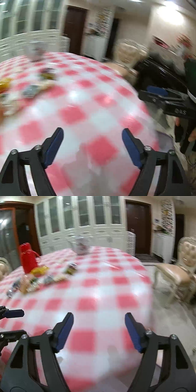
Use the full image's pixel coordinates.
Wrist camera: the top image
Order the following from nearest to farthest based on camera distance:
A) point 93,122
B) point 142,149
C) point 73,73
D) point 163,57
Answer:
point 142,149
point 93,122
point 73,73
point 163,57

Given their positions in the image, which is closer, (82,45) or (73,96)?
(73,96)

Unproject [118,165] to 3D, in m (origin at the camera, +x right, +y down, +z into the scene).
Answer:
(0.043, 0.131, 0.143)

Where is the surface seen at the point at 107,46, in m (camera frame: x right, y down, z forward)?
(0.398, -1.981, 3.176)

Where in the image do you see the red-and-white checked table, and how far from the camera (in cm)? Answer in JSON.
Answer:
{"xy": [97, 93], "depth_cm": 31.5}

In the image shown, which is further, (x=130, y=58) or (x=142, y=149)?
(x=130, y=58)

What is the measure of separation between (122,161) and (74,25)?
12.379 feet

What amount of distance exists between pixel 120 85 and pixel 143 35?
3.553m

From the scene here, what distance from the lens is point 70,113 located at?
0.224m

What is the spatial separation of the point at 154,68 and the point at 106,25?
2.369m

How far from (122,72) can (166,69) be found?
90.5 cm

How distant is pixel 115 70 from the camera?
1446 millimetres

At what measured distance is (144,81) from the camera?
5.895 ft

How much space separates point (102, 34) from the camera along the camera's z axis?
9.252 ft

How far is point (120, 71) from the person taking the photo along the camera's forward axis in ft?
4.860

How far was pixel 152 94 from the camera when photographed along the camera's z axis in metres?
0.181

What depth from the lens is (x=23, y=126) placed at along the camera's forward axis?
0.522 ft

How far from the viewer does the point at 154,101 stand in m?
0.171
